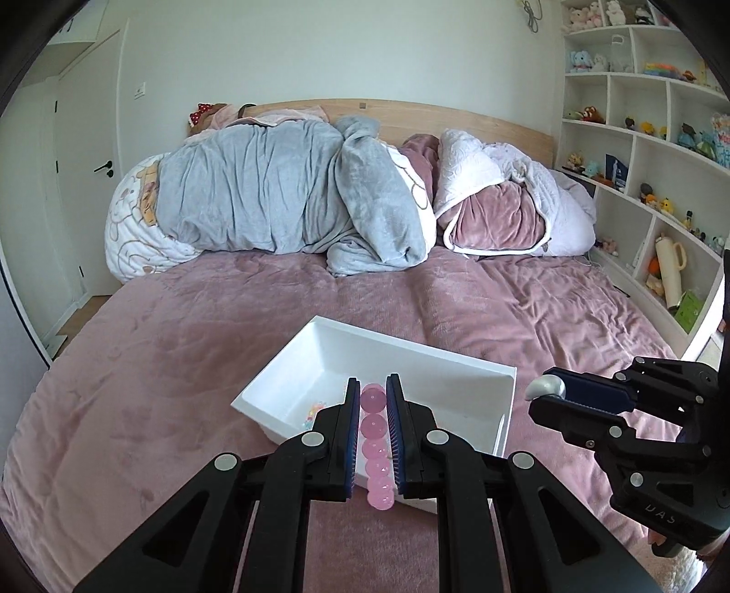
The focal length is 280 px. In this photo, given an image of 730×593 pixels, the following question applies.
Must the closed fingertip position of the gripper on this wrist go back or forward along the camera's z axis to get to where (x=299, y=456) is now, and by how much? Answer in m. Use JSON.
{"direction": "back", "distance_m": 0.059}

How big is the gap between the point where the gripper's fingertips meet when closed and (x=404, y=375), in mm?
262

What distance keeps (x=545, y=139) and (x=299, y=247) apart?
4.643 ft

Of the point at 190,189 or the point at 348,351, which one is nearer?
the point at 348,351

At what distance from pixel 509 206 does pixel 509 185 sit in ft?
0.343

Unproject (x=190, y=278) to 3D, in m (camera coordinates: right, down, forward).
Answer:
(-0.520, -0.107, 0.699)

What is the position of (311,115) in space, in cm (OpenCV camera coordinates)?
(-21.6, -77.3, 86.9)

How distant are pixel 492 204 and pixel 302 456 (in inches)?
36.23

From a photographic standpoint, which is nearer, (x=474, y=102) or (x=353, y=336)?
(x=353, y=336)

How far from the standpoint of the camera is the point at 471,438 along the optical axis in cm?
34.1

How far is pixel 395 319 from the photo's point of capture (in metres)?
0.545

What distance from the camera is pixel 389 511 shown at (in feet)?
0.879

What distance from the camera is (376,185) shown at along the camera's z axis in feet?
2.057

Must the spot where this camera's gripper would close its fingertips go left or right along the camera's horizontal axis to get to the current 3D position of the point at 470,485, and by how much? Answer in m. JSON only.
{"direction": "right", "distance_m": 0.026}

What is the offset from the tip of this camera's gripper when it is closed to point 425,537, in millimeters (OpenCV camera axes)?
(65, 212, 104)

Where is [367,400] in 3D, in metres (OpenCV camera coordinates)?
(0.000, 0.037, 0.117)

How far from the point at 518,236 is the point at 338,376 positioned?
0.763 metres

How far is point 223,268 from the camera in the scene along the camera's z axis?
0.752 m

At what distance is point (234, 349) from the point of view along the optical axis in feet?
1.650

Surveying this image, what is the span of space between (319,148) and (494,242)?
0.618 metres

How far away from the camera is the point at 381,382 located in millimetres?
417

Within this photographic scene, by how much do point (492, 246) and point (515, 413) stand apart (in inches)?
24.77

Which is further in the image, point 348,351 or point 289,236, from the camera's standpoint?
point 289,236

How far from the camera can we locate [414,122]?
3.495ft

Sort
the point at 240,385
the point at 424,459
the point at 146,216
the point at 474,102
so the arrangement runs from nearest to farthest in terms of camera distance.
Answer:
the point at 424,459 → the point at 240,385 → the point at 146,216 → the point at 474,102

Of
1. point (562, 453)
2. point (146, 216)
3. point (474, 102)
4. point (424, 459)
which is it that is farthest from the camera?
point (474, 102)

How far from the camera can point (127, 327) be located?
491mm
